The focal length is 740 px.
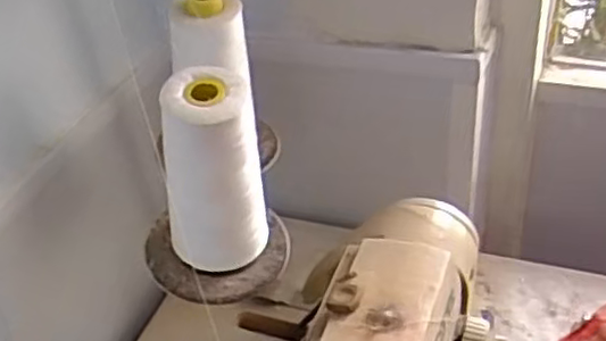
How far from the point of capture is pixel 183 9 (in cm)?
61.1

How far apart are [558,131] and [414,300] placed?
16.71 inches

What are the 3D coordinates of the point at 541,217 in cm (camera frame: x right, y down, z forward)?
(30.1, 6.0, 98.9)

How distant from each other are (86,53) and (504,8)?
0.465 meters

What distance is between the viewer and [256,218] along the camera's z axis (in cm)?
57.9

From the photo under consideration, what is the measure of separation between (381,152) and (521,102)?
0.572 ft

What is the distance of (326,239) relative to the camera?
3.094 feet

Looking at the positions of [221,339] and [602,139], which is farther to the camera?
[602,139]

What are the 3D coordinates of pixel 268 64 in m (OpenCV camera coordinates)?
(-0.043, -0.130, 0.907)

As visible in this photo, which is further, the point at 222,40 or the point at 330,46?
the point at 330,46

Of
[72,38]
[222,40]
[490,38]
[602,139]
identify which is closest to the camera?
[222,40]

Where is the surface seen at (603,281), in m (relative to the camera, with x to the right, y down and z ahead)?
(0.330, 0.123, 0.871)

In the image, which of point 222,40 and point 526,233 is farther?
point 526,233

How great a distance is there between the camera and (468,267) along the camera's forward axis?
26.43 inches

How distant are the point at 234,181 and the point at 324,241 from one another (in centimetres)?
42.9

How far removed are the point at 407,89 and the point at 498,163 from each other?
0.187 metres

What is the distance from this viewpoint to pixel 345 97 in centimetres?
86.8

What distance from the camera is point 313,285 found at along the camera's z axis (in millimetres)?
758

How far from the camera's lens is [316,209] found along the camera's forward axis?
103.9 cm

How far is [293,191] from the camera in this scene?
3.346 feet

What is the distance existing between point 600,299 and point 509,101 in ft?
0.804

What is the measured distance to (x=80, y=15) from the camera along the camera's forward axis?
0.754 m

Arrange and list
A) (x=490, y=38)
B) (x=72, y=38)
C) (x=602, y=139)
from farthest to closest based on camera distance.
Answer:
(x=602, y=139)
(x=490, y=38)
(x=72, y=38)
